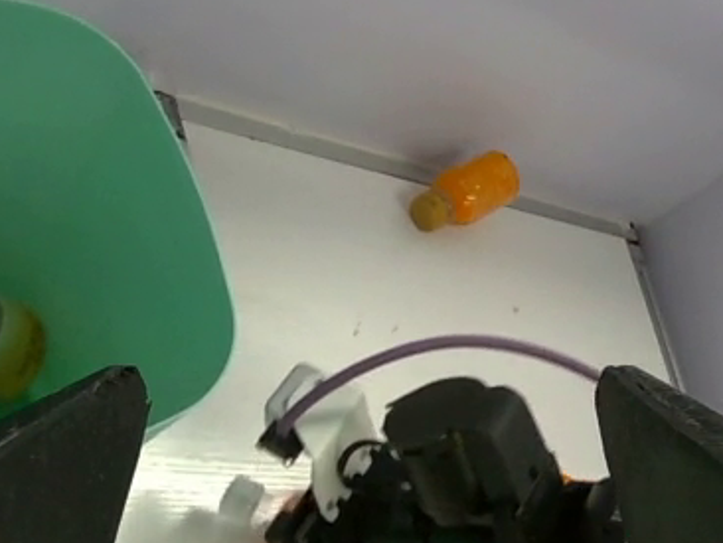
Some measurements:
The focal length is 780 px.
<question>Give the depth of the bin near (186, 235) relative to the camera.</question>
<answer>Around 14.0 inches</answer>
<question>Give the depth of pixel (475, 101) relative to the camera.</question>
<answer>Around 31.4 inches</answer>
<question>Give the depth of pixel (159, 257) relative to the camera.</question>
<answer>Around 14.6 inches</answer>
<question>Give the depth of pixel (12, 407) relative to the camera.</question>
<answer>Around 19.5 inches</answer>
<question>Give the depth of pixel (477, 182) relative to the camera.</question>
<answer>Around 31.4 inches</answer>
